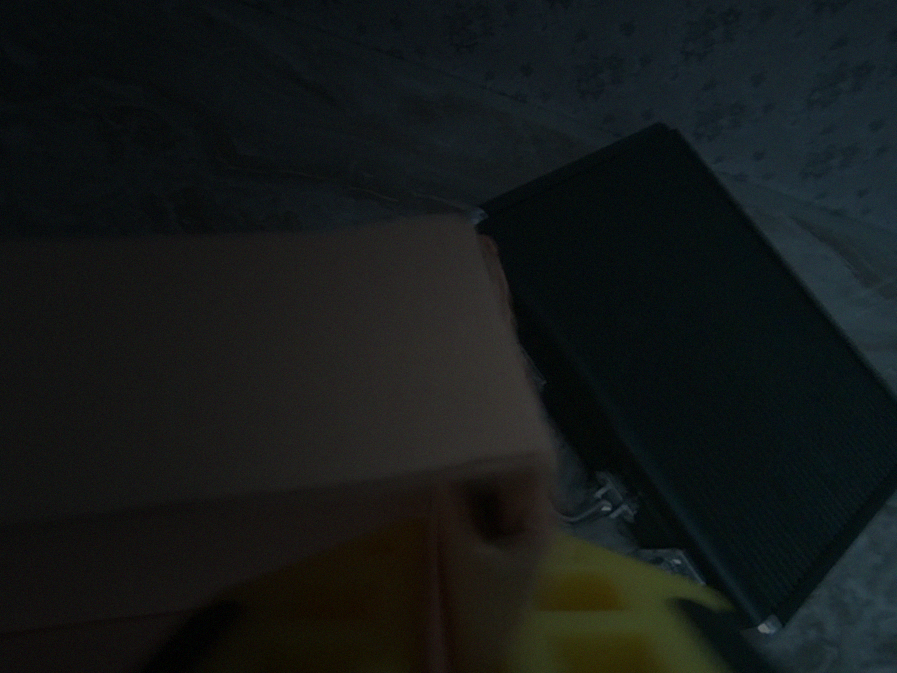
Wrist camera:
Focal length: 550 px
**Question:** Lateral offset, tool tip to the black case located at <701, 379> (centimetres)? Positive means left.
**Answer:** -15.4

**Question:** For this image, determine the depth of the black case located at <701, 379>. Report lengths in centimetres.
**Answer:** 33.5

